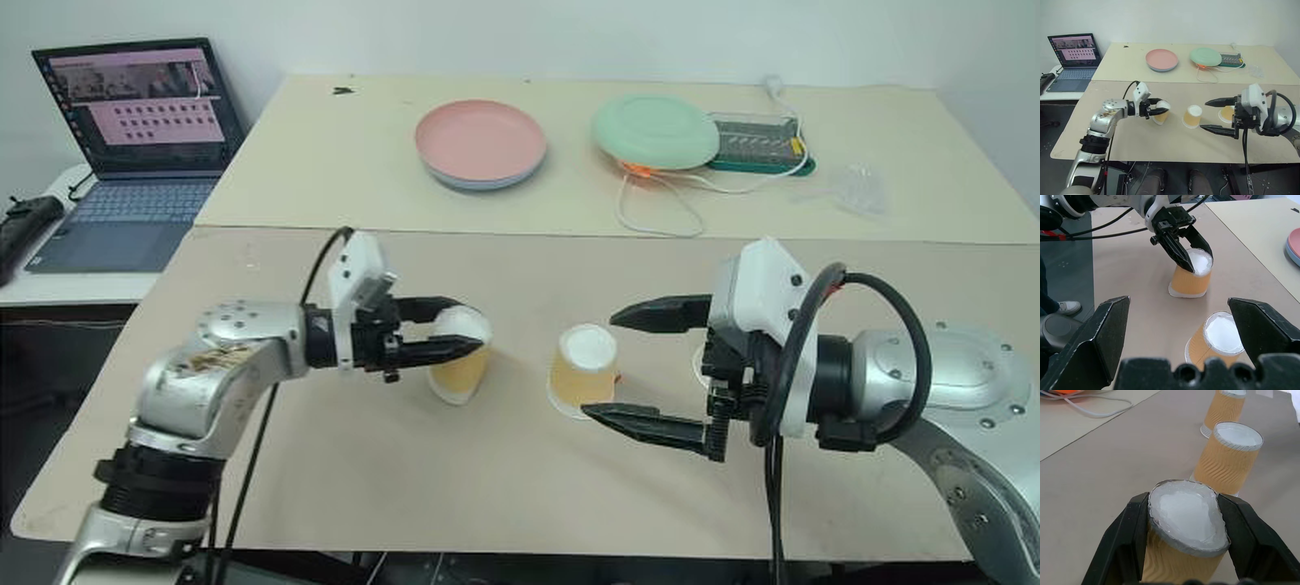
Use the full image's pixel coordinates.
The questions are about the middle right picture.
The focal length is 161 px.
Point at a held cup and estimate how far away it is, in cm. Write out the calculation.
Position in the image: (1192, 278)
Edges: (1184, 297), (1202, 249)
Apparent size = √((1202 - 1184)² + (297 - 249)²) = 51 px
True size ≈ 9.1 cm
Depth = focal length × true size / apparent size = 161 × 9.1 / 51 = 28.7 cm
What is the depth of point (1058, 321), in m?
0.387
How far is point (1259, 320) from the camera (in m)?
0.071
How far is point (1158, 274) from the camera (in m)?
0.336
